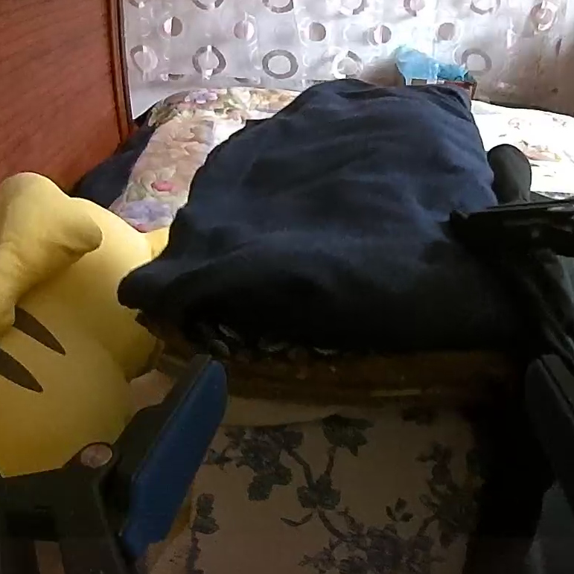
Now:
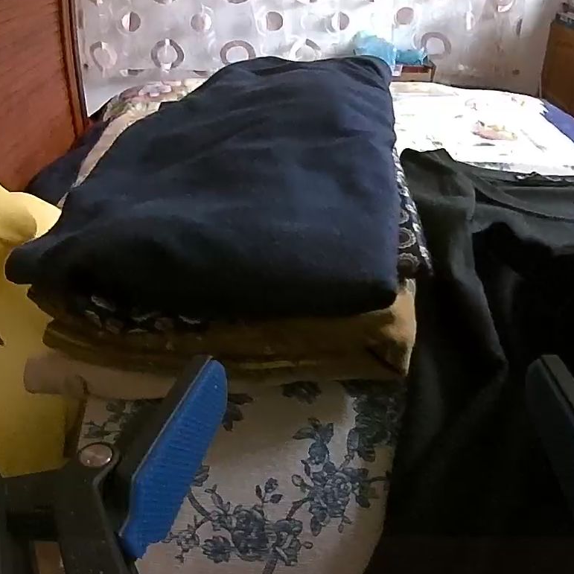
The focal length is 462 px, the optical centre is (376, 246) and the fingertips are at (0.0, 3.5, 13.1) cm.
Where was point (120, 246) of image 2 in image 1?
[264, 278]
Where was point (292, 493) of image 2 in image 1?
[421, 511]
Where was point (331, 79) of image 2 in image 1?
[426, 110]
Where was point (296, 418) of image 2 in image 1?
[418, 441]
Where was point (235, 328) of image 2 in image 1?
[368, 359]
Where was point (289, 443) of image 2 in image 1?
[413, 465]
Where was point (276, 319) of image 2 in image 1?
[414, 352]
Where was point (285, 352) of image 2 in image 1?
[415, 382]
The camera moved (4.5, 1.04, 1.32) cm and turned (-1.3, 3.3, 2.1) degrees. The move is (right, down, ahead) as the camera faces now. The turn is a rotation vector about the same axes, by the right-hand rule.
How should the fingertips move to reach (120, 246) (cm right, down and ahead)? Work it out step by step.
In image 1: (264, 278)
Lens distortion: too large to triangulate
Estimated depth ≈ 15.6 cm
Right of the camera ≈ -9.7 cm
Down from the camera ≈ 0.0 cm
Offset = (right, down, depth) − fingertips = (-9.7, 0.0, 15.6) − (0.0, 3.5, 13.1) = (-9.7, -3.5, 2.5) cm
Between the fingers? no
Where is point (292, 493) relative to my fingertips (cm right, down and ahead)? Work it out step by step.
In image 1: (421, 511)
Lens distortion: too large to triangulate
Estimated depth ≈ 16.0 cm
Right of the camera ≈ -3.3 cm
Down from the camera ≈ 9.7 cm
Offset = (right, down, depth) − fingertips = (-3.3, 9.7, 16.0) − (0.0, 3.5, 13.1) = (-3.3, 6.2, 2.9) cm
Between the fingers? no
